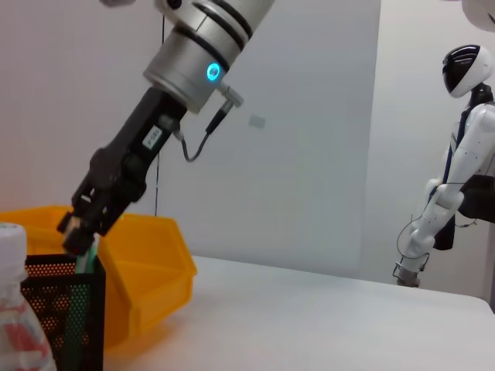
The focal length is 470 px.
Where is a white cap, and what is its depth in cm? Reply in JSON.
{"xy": [12, 233], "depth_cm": 17.0}
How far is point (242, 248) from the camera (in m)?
0.90
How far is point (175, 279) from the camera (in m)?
0.53
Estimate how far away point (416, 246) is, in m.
1.91
